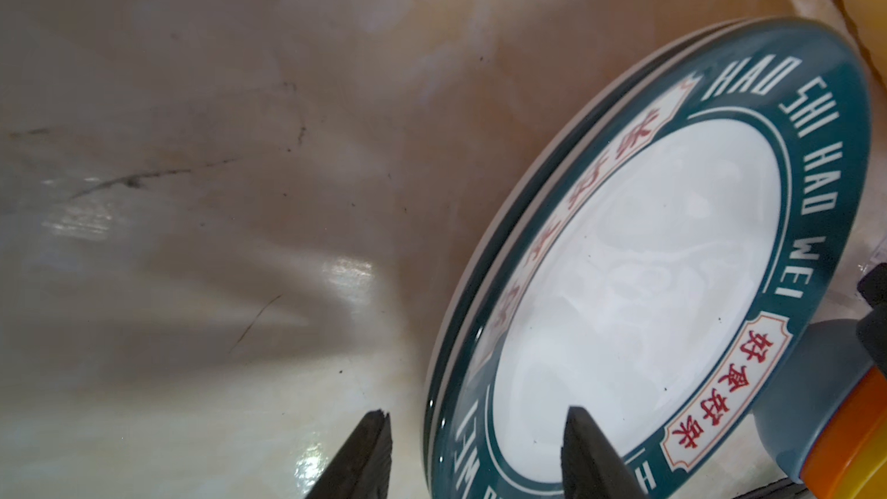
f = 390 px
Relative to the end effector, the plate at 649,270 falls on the right.
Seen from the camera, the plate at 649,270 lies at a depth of one hundred forty-one millimetres.
